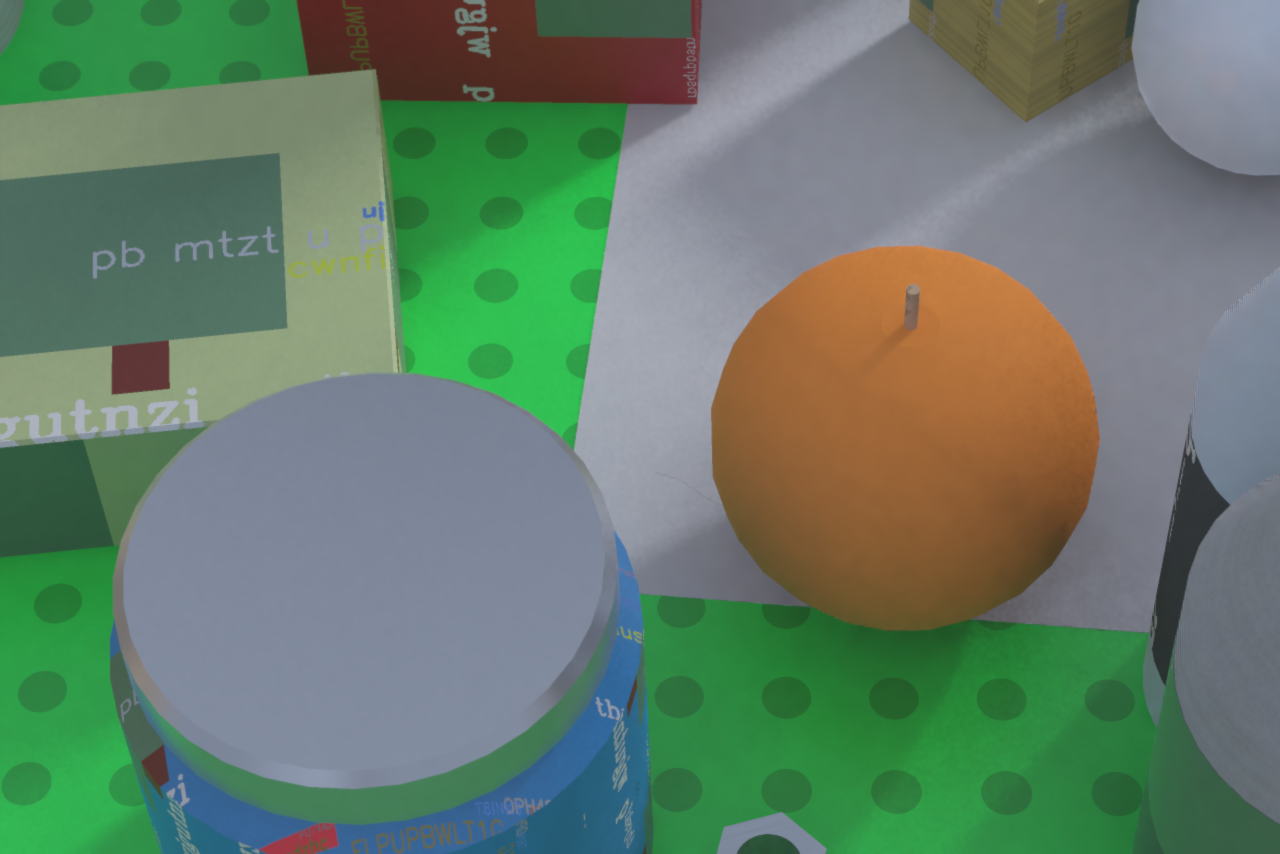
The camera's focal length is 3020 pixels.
- the jar located at (382, 633) z-depth: 48cm
- camera depth of point (295, 847): 48cm
- farther object (point (633, 749) | point (193, 311)): point (193, 311)
- camera depth of point (90, 243): 61cm
